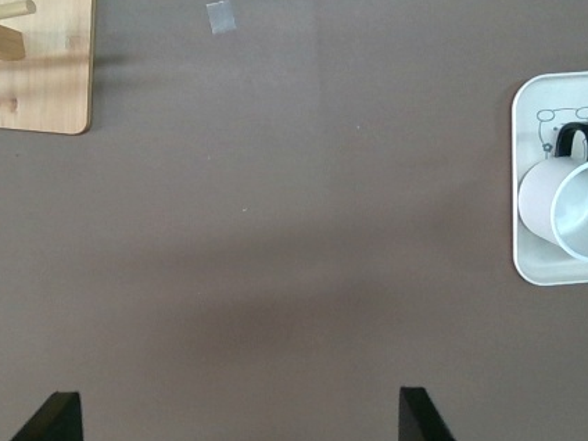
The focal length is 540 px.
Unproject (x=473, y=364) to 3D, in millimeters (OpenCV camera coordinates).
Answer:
(195, 156, 596)

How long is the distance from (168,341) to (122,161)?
197 mm

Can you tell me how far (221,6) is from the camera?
1.692 feet

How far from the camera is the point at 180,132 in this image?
53.6cm

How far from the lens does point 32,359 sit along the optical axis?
573mm

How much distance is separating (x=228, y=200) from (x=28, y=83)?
227 mm

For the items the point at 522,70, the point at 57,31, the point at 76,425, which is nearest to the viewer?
the point at 76,425

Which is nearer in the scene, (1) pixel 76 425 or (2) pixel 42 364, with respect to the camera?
(1) pixel 76 425

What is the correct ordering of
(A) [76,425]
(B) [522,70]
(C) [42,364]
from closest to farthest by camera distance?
(A) [76,425], (B) [522,70], (C) [42,364]

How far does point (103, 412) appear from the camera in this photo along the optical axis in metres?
0.588

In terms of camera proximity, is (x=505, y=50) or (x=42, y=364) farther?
(x=42, y=364)

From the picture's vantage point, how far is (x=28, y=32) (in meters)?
0.504

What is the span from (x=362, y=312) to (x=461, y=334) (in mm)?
110

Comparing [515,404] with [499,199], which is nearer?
[499,199]

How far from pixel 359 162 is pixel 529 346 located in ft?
0.901

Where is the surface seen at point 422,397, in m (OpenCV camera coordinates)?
(0.034, 0.046, 0.144)

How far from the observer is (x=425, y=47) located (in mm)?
532

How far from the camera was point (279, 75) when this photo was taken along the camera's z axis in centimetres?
53.0

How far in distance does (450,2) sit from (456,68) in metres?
0.065

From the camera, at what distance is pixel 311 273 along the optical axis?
22.42 inches

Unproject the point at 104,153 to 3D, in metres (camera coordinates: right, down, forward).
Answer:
(-0.192, -0.068, 0.537)

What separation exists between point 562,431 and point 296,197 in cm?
40.0

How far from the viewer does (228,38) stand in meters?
0.522
